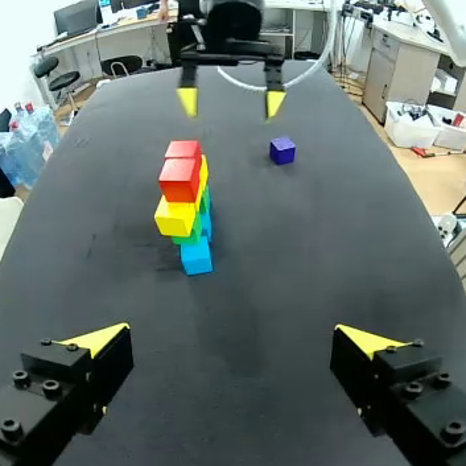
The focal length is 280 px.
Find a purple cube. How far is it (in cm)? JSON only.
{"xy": [284, 148], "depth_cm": 40.1}
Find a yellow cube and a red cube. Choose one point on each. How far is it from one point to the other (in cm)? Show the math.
Yellow cube: at (174, 215), depth ≈ 25.6 cm
Red cube: at (181, 172), depth ≈ 24.9 cm
Gap in the image plane ≈ 4.0 cm
Depth gap = 25.6 − 24.9 = 0.7 cm
Straight-line distance = √(gap in the image plane² + depth gap²) = √(4.0² + 0.7²) = 4.1 cm
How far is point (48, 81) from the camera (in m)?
2.08
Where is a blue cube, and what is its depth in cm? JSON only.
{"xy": [196, 255], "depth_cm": 29.6}
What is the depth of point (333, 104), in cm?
54.9
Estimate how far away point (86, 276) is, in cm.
31.8
